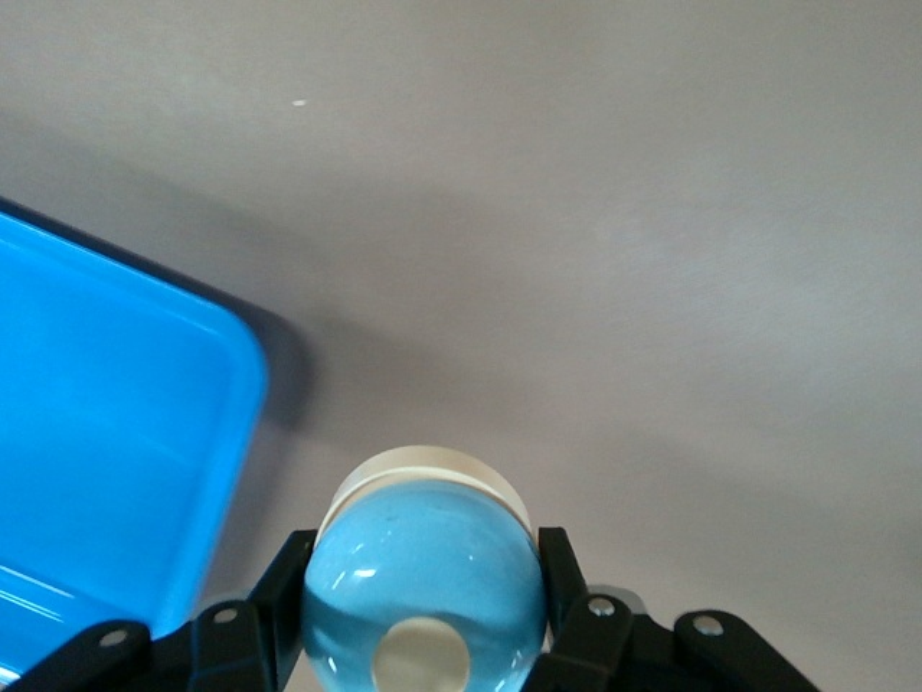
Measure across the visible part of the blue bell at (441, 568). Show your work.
Physical size ≈ 5.3 cm
Edge pixels: (307, 568), (540, 568)
Apparent size = 540 - 307 = 233 px
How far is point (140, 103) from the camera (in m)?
0.283
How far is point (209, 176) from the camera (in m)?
0.286
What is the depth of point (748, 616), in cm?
30.3
